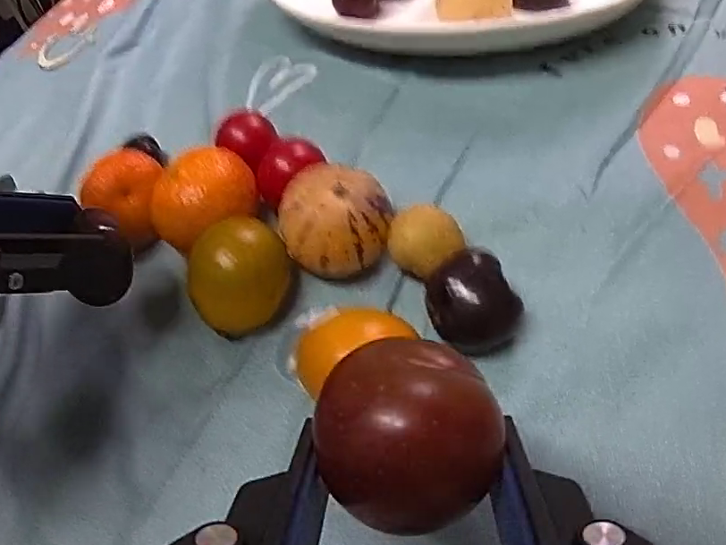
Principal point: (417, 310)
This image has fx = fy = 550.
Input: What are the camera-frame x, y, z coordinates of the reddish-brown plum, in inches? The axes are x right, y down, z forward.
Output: 0.0, 1.0, 3.7
